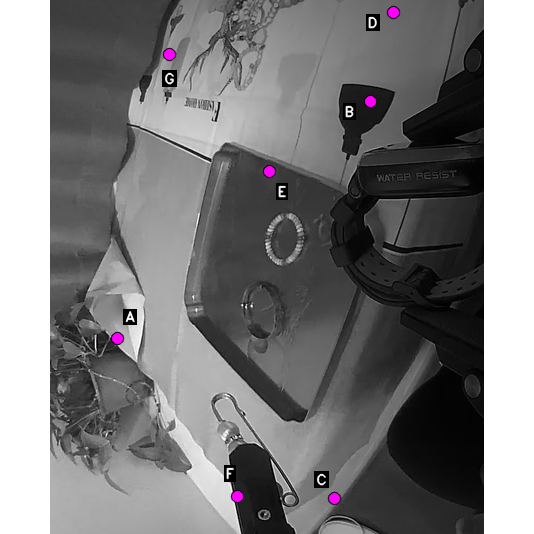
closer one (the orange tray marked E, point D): Point D
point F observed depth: 4.7 in
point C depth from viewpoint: 35.5 in
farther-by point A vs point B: 17.8 in
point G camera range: 22.2 in
